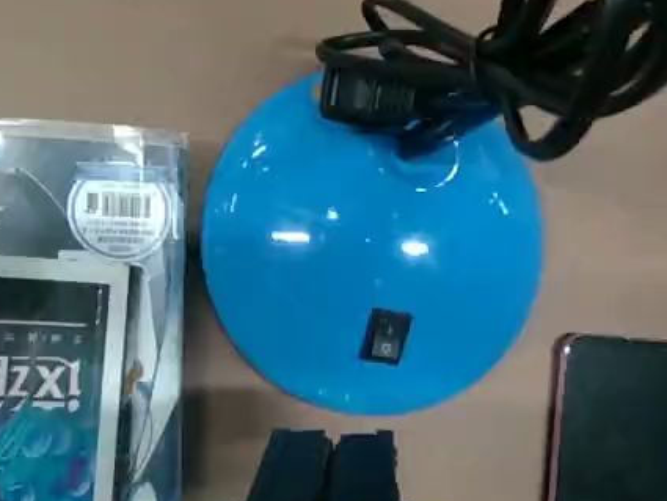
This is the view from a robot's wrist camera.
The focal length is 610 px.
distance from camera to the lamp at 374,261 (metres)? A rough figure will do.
around 0.24 m
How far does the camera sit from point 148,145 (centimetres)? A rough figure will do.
around 23 cm
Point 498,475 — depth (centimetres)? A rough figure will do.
around 25 cm
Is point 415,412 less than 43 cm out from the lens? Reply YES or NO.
YES
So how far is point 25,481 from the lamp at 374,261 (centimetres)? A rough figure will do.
around 14 cm
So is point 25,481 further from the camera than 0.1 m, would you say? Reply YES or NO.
YES
